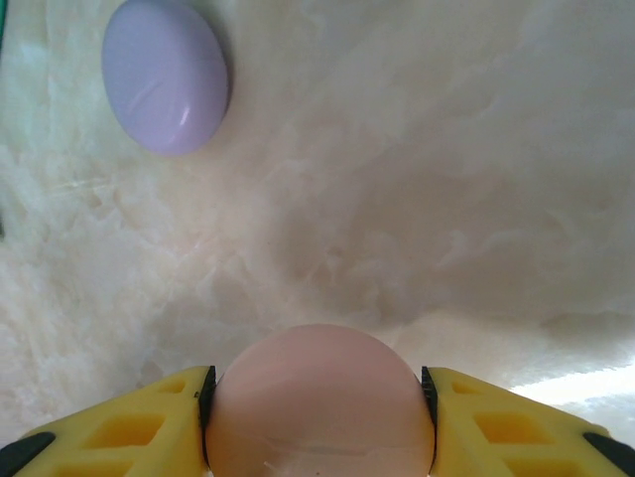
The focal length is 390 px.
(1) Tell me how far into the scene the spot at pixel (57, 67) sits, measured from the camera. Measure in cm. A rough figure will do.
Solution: 18
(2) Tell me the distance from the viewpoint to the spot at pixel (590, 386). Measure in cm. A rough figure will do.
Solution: 10
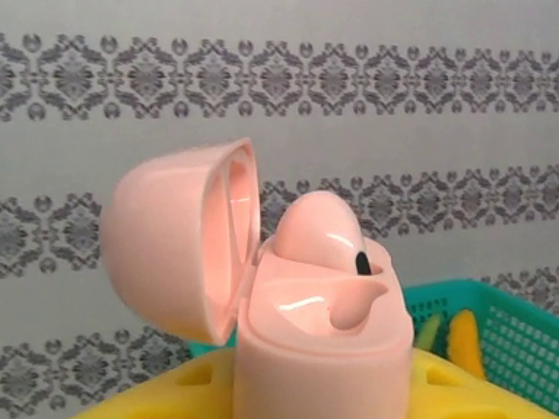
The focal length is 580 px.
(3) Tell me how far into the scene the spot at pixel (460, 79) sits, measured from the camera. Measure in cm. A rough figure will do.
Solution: 61
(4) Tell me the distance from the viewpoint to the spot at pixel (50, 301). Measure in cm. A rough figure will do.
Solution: 53
